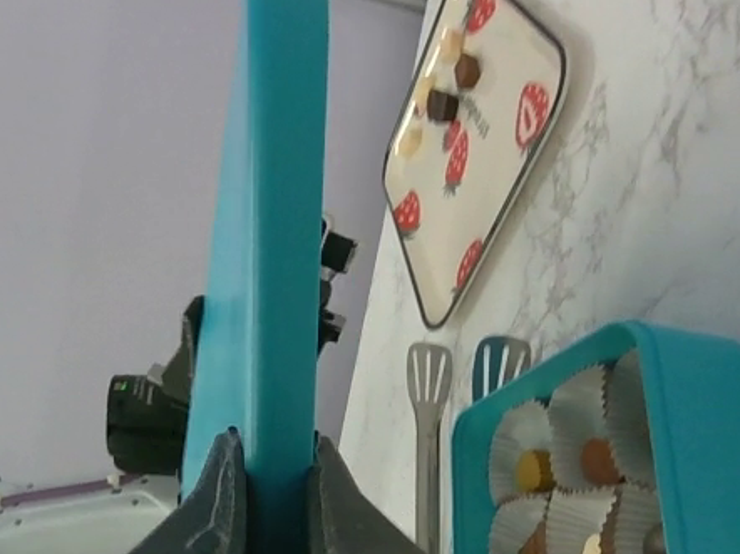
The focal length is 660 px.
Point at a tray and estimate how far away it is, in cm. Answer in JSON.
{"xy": [456, 171], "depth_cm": 65.3}
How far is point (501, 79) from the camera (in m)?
0.58
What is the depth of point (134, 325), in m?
0.88
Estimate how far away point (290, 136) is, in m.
0.10
